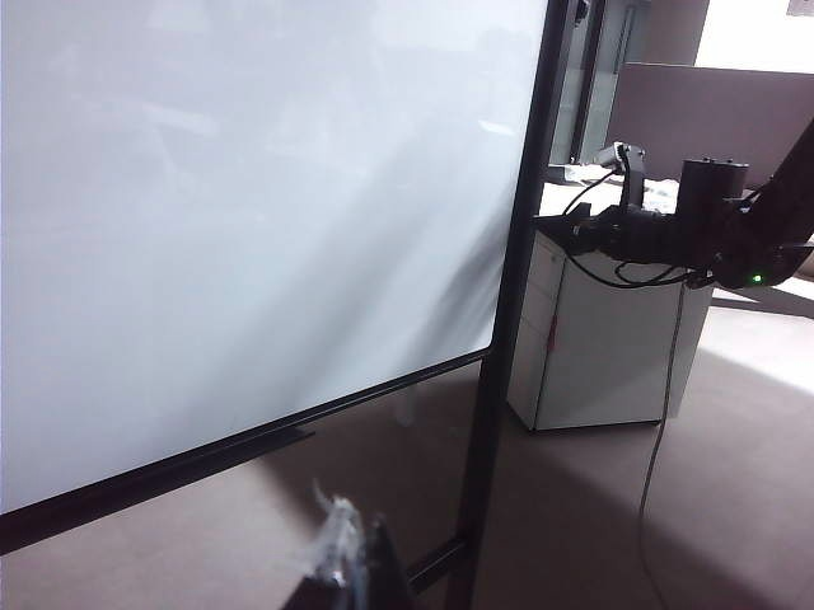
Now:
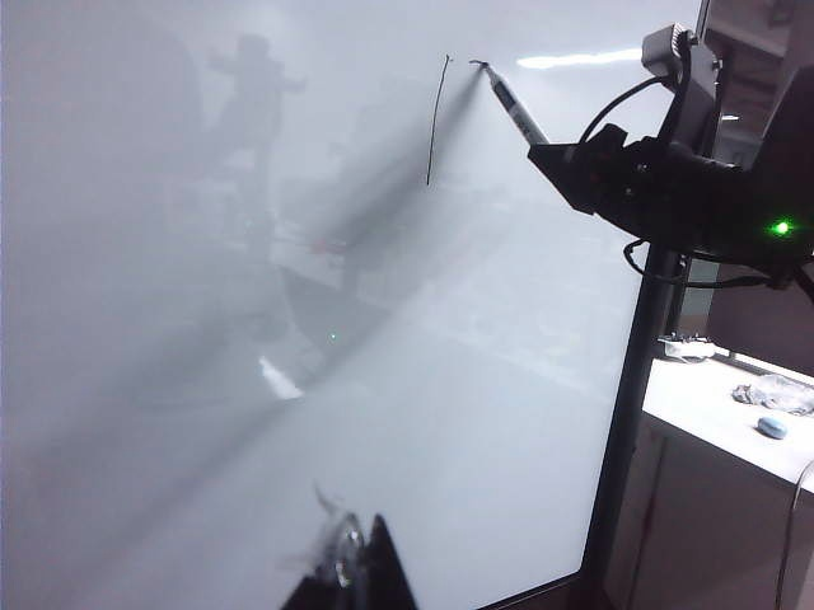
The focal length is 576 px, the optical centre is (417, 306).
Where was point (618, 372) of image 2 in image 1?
[520, 134]
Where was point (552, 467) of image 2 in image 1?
[457, 235]
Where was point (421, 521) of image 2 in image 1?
[322, 284]
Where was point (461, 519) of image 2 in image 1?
[365, 285]
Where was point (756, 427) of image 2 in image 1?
hidden
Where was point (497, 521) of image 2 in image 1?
[405, 291]
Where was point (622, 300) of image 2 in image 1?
[521, 45]
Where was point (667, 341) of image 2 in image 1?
[564, 167]
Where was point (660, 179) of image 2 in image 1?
moved
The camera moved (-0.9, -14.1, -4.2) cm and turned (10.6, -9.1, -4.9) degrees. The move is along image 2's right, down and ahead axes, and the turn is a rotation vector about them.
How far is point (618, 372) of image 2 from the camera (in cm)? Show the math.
In image 1: (520, 134)
Lens distortion: small
With the camera's turn undone = (520, 134) rotated by (-10.6, 9.1, 4.9) degrees = (623, 254)
Shift in y = 254 − 372 = -118 px
Pixels from centre = 254 − 306 = -52 px
Depth = (focal length × move down − pixels from centre × move ahead) ÷ shift = (576 × (-14.1) − (-52) × (-4.2)) ÷ (-118) = (-8121.6 − 218.4) ÷ (-118) = -8340 ÷ (-118) = 70.7 cm
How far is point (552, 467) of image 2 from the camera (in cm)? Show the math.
In image 1: (457, 235)
Lens distortion: small
With the camera's turn undone = (457, 235) rotated by (-10.6, 9.1, 4.9) degrees = (552, 349)
Shift in y = 349 − 467 = -118 px
Pixels from centre = 349 − 306 = 43 px
Depth = (focal length × move down − pixels from centre × move ahead) ÷ shift = (576 × (-14.1) − 43 × (-4.2)) ÷ (-118) = (-8121.6 − (-180.6)) ÷ (-118) = -7941 ÷ (-118) = 67.3 cm
